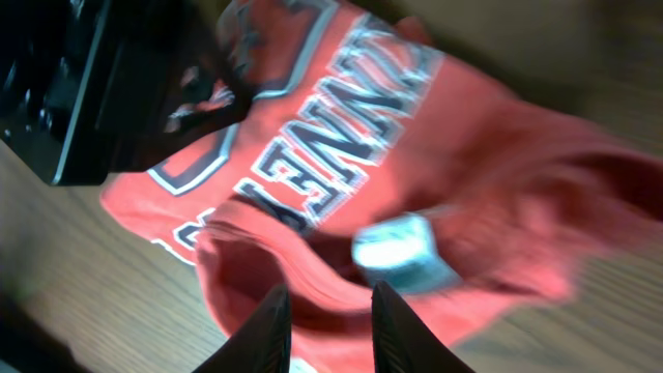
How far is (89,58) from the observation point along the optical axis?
86 millimetres

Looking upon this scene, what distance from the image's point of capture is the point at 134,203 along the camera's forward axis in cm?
20.4

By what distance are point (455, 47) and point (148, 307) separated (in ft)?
0.94

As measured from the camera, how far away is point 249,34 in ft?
0.59

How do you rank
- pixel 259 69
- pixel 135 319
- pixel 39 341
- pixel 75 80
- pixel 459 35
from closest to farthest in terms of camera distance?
pixel 75 80, pixel 259 69, pixel 459 35, pixel 135 319, pixel 39 341

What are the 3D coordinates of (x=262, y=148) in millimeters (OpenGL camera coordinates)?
(-33, 18, -170)

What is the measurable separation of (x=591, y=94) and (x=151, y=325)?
1.098ft

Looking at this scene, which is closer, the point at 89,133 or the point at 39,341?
the point at 89,133

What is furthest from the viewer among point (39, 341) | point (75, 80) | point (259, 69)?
point (39, 341)

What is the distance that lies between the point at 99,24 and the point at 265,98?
0.08 metres

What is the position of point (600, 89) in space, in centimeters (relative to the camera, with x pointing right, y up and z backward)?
(14.3, 5.0, -17.5)

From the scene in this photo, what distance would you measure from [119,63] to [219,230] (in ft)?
0.39

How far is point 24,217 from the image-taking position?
289 millimetres

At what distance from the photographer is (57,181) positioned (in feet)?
0.30

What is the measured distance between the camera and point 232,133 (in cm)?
17.5

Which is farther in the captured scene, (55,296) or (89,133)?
(55,296)

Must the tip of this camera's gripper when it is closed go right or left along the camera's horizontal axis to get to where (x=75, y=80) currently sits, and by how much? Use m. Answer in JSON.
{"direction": "left", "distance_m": 0.067}

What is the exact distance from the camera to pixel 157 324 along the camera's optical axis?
0.26 m

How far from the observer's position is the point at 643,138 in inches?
6.79

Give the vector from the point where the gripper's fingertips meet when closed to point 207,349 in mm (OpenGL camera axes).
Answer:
(-92, -90, -159)

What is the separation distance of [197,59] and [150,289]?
216 millimetres

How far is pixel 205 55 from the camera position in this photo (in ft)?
0.38

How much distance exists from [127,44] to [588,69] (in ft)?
0.69

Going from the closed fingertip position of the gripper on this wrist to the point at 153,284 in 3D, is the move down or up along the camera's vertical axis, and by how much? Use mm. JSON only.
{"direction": "down", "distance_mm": 43}

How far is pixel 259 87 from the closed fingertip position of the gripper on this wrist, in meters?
0.11

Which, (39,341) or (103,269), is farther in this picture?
(39,341)

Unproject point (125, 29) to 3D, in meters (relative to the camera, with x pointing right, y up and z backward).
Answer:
(-0.054, 0.041, -0.088)
